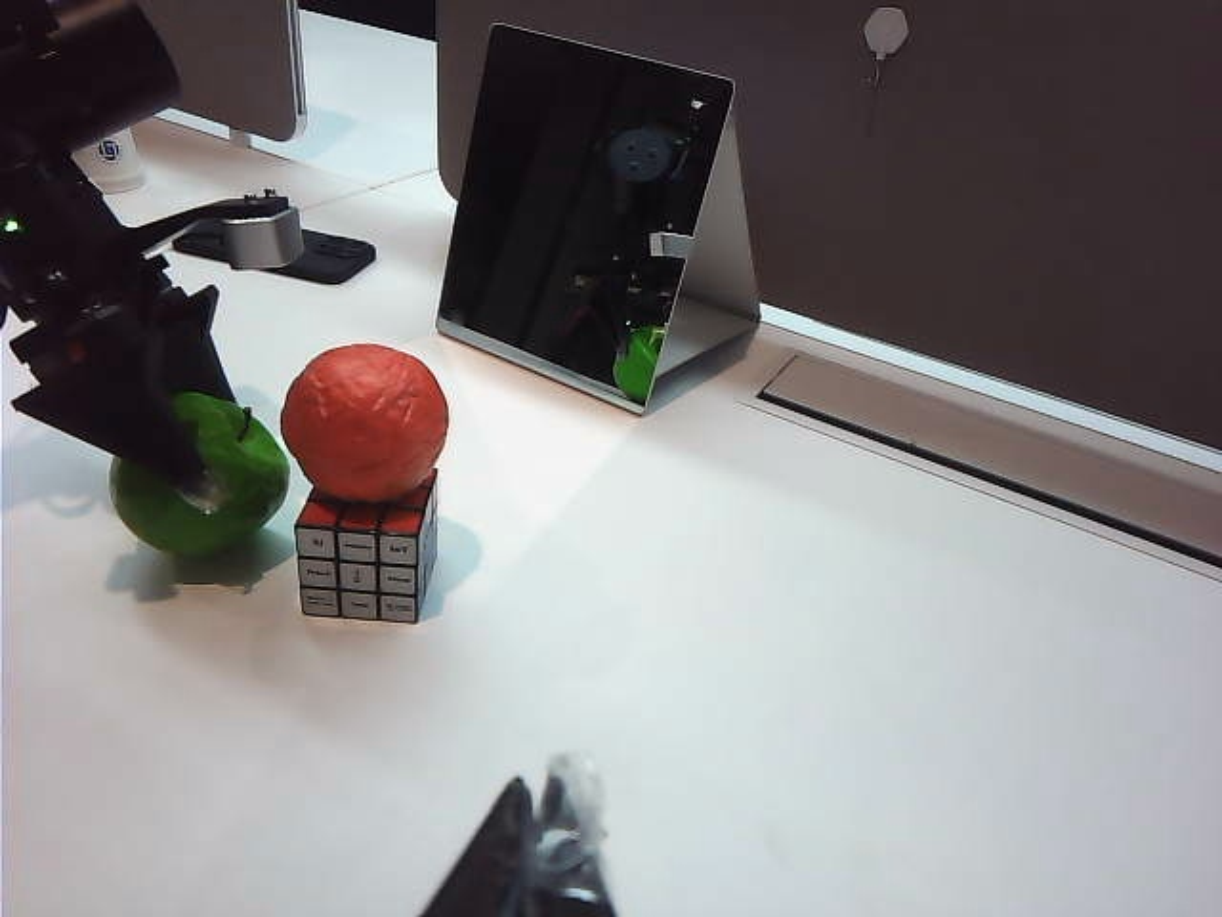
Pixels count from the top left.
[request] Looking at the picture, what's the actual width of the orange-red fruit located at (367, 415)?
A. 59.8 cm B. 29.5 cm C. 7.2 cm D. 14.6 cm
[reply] C
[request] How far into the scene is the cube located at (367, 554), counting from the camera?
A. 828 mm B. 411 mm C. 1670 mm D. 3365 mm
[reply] B
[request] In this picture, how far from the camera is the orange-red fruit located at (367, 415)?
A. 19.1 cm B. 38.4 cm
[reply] B
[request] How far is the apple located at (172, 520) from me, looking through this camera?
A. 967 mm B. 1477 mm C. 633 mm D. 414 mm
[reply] D
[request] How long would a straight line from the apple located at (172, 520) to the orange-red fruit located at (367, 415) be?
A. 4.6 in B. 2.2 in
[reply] A
